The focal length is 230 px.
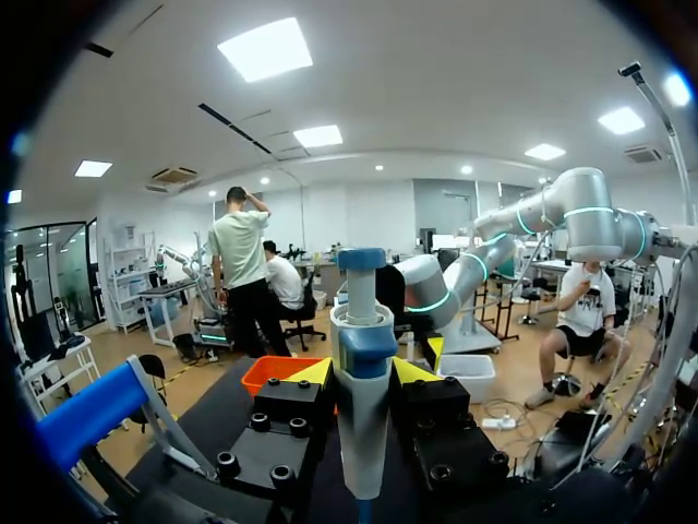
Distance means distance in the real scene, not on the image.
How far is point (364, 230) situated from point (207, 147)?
3.746m

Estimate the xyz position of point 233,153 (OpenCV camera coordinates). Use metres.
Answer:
(-1.885, -1.791, 2.776)

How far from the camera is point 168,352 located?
6.749ft

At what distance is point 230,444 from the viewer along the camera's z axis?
0.349 m

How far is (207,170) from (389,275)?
431.9cm

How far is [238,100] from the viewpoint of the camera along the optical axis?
1541 millimetres

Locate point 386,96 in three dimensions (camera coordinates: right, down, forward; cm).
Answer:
(28.0, -180.9, 186.9)

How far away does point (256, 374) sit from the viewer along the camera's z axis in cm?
56.4

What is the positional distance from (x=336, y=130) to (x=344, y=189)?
8.087 feet

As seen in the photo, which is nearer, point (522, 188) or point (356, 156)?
point (356, 156)

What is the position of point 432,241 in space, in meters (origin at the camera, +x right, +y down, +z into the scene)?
(1.612, -0.676, 4.914)

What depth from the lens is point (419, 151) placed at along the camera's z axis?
3418 millimetres

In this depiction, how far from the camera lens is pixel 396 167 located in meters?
4.228

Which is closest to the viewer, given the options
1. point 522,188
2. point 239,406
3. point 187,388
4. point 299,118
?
point 239,406

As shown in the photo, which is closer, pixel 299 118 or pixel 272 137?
pixel 299 118

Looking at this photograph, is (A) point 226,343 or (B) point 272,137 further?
(B) point 272,137

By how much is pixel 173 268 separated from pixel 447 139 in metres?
6.050

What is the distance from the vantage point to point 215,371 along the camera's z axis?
186.1cm

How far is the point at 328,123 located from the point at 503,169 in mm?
3690

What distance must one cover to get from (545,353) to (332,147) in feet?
12.272

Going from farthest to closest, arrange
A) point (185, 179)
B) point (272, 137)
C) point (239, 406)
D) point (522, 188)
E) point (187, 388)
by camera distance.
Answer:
point (522, 188), point (185, 179), point (272, 137), point (187, 388), point (239, 406)

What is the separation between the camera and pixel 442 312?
1.519ft

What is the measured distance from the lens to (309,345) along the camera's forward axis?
8.279 ft
